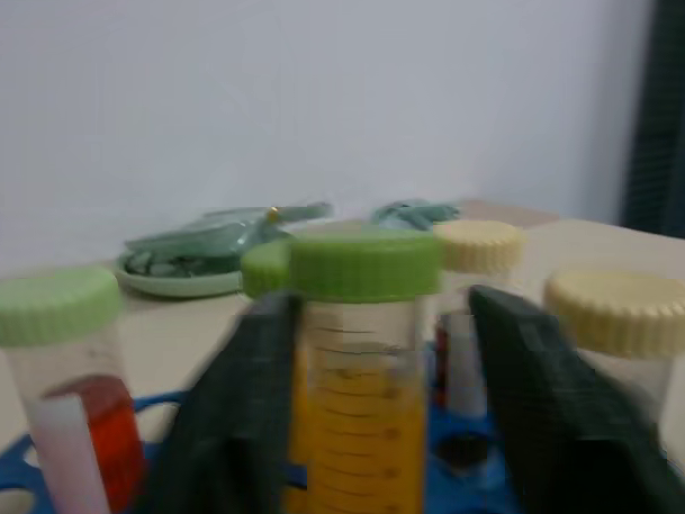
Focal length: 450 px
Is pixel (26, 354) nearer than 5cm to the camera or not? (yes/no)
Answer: No
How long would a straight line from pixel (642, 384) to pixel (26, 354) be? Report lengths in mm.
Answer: 157mm
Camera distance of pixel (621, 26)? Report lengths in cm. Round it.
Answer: 95cm
